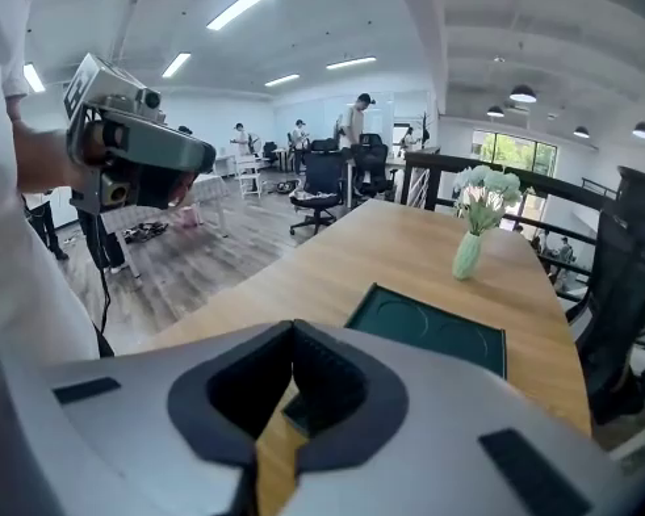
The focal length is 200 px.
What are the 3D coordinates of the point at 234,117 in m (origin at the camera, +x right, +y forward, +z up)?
(-2.552, 4.611, 4.156)

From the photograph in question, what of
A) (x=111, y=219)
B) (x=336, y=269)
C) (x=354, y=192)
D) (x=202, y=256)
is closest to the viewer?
(x=336, y=269)

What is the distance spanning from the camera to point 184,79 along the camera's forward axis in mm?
3013

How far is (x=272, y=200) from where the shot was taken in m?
3.523

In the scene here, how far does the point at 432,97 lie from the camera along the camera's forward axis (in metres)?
3.497

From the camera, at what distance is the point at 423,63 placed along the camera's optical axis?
3.026m

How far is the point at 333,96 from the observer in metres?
4.283

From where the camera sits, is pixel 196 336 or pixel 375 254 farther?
pixel 375 254

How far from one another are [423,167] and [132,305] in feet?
7.664

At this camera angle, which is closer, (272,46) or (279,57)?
(272,46)

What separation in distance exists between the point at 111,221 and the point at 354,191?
9.804 feet

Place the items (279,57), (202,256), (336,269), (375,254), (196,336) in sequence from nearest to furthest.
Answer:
1. (196,336)
2. (336,269)
3. (375,254)
4. (202,256)
5. (279,57)

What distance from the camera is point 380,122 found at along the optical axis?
4.291 m

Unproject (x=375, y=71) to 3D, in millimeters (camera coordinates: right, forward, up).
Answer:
(1455, 3540, 4401)

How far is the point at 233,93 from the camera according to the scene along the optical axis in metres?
4.142

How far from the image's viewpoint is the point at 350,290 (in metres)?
0.470

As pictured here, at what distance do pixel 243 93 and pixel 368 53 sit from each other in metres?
3.702

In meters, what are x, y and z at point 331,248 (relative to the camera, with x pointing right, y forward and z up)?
(0.029, 0.628, 0.028)

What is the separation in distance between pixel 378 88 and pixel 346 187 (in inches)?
130.43

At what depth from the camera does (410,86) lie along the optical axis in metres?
3.495

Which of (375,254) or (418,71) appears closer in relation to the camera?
(375,254)

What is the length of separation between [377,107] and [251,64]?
374.0cm

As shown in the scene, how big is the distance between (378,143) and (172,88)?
5.129 m
